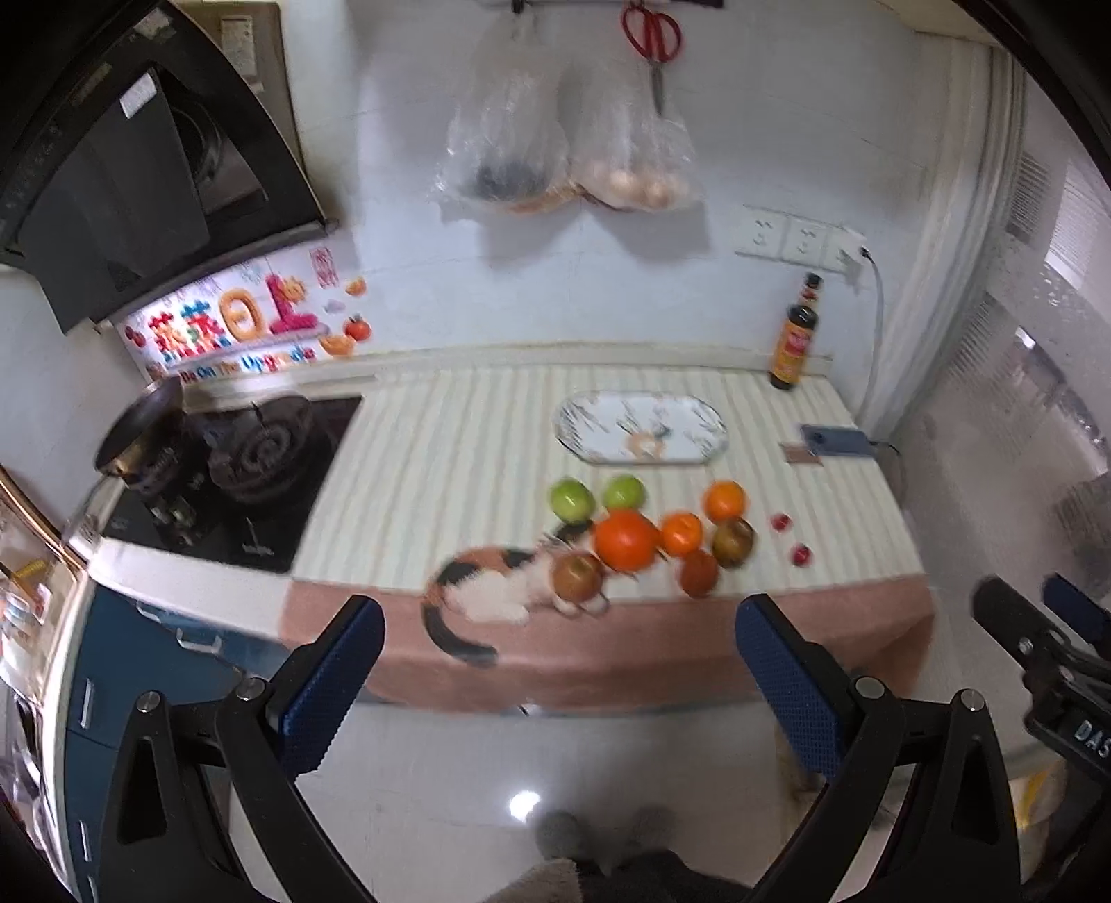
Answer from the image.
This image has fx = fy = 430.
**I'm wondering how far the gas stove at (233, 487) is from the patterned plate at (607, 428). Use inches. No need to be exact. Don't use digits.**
twenty-six inches

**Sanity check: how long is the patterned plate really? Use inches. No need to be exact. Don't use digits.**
eleven inches

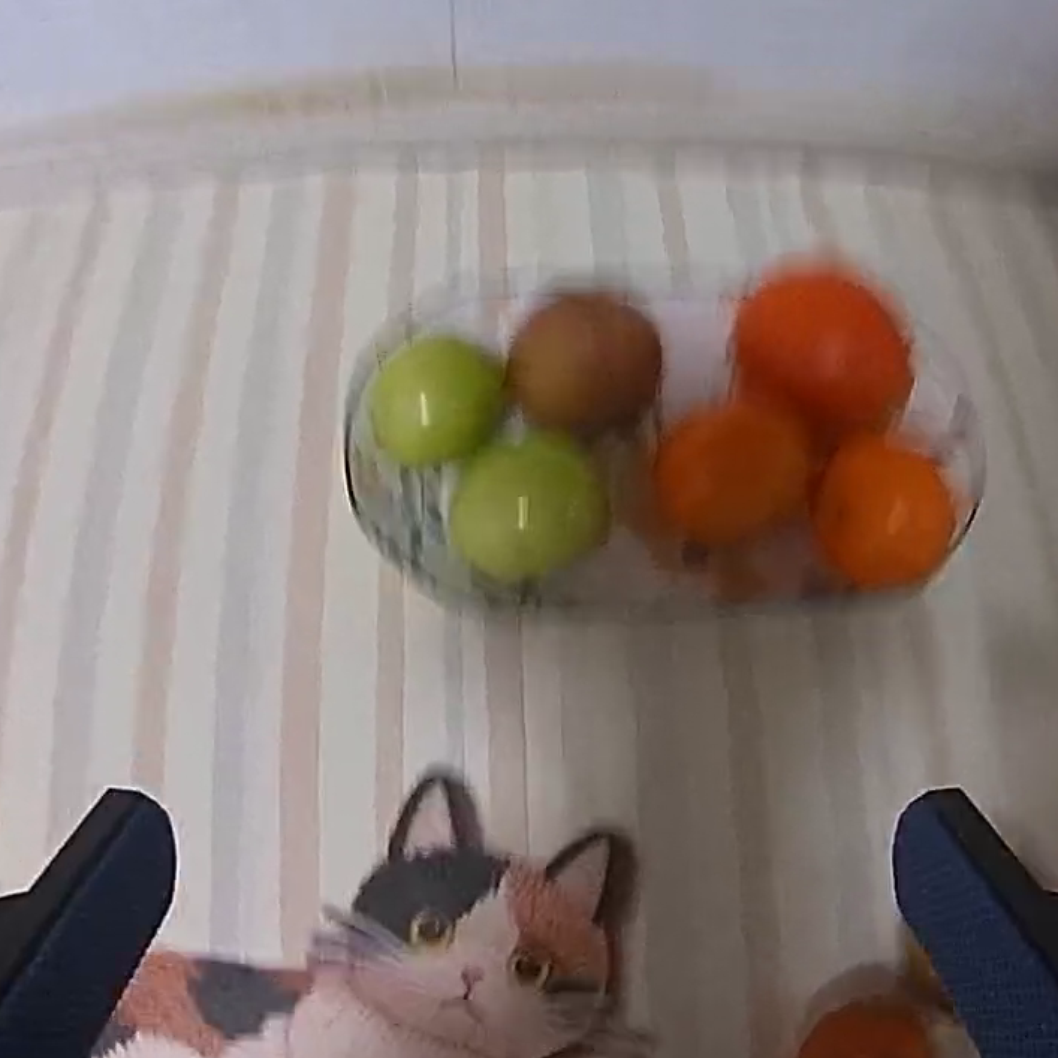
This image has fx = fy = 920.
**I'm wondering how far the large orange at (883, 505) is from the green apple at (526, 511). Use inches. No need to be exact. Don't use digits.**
five inches

